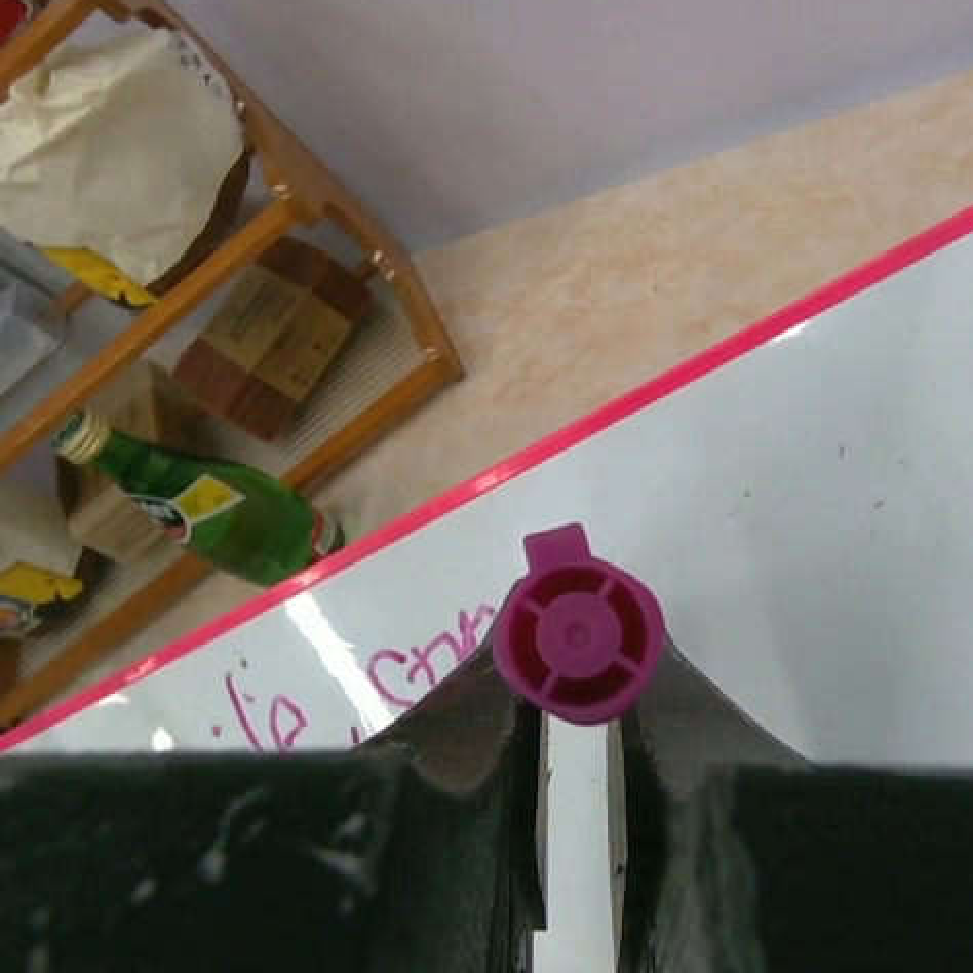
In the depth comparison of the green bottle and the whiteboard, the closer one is the whiteboard.
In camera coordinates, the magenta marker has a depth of 0.08 meters.
